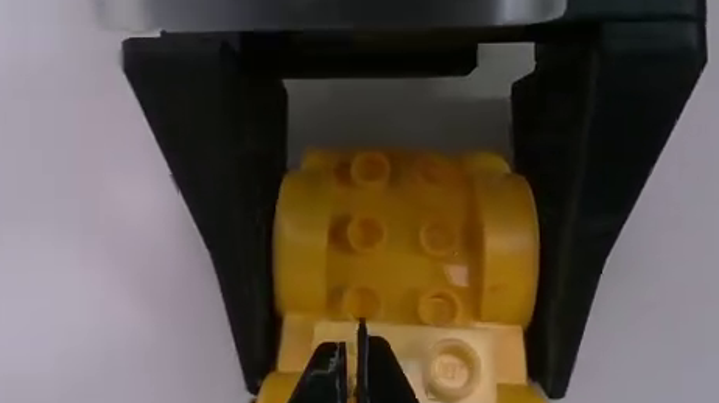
Find the left/right offset of the pale yellow brick seen at (x=448, y=363) relative to the tips of the gripper. I need it in centimeters.

2.0 cm to the right

Need to know: does aligning with the car seen at (x=410, y=255) require a leftward move of the jaws?
[A] No
[B] Yes

A

The car seen at (x=410, y=255): how far in front of the fingers, along the direction the hand points?
[A] 3.7 cm
[B] 15.8 cm
[C] 7.7 cm

A

At what distance from the camera does the pale yellow brick seen at (x=448, y=363) appear?
[A] 8.0 cm
[B] 11.4 cm
[C] 5.6 cm

B

